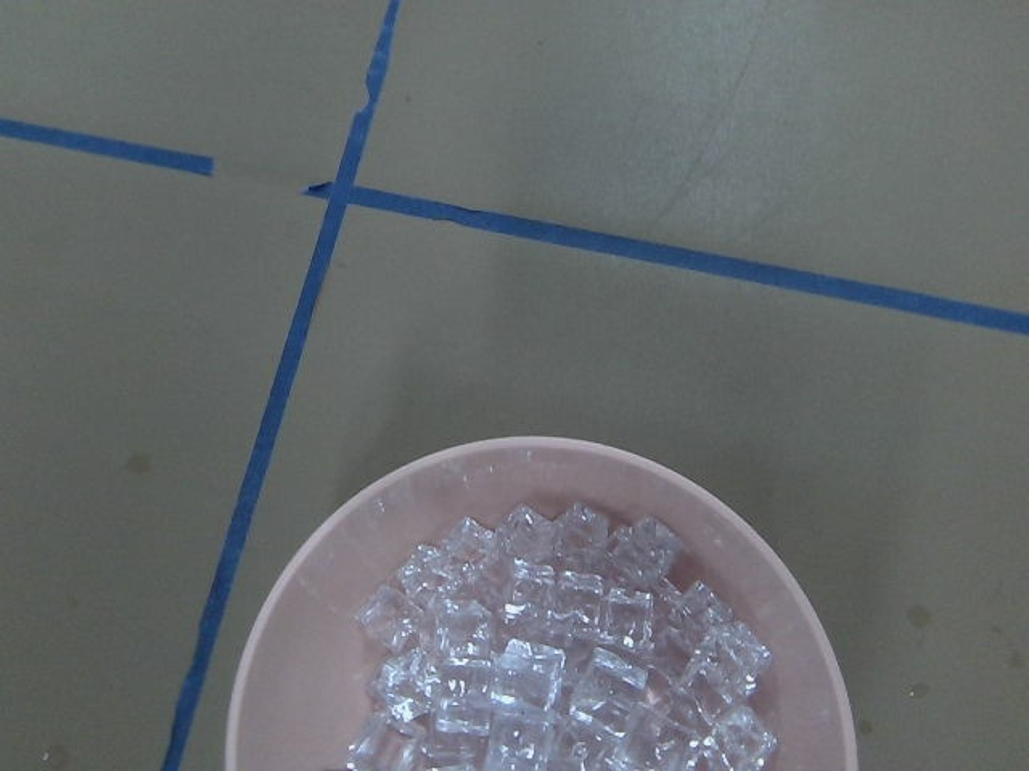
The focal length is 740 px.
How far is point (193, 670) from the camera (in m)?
0.348
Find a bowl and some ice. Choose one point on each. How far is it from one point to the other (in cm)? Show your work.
Bowl: pixel (298, 707), depth: about 27.9 cm
Ice: pixel (391, 619), depth: about 30.6 cm
Gap across the image: about 3.9 cm
Depth gap = 30.6 - 27.9 = 2.7 cm
Distance = sqrt(gap across the image^2 + depth gap^2) = sqrt(3.9^2 + 2.7^2) = 4.7 cm
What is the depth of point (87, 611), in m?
0.357
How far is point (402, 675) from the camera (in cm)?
29.8
